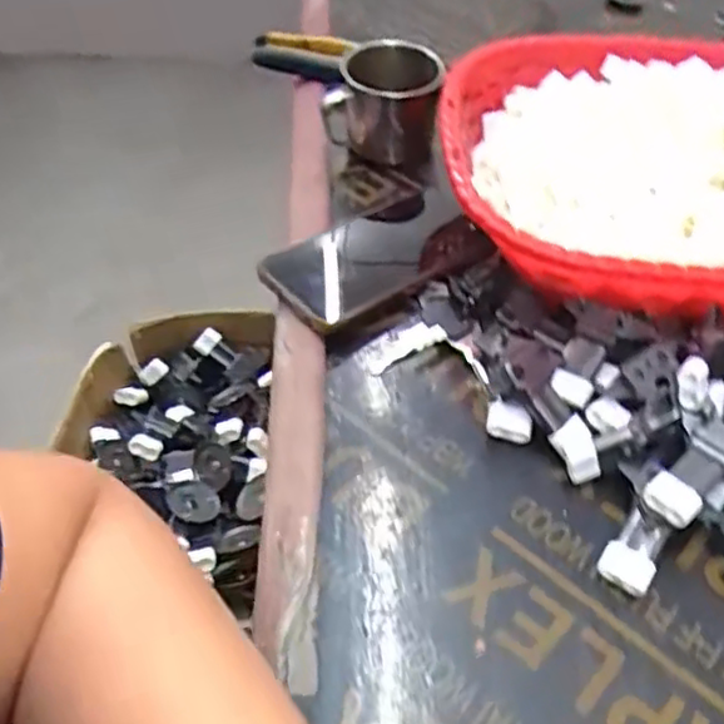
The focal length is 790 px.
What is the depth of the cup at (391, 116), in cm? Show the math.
Endpoints: (405, 40), (369, 164)
Actual size ≈ 10.4 cm
Size in the image = √((405 - 369)² + (164 - 40)²) = 129 px
Distance = focal length · actual size / size in the image = 790 · 10.4 / 129 = 63.7 cm
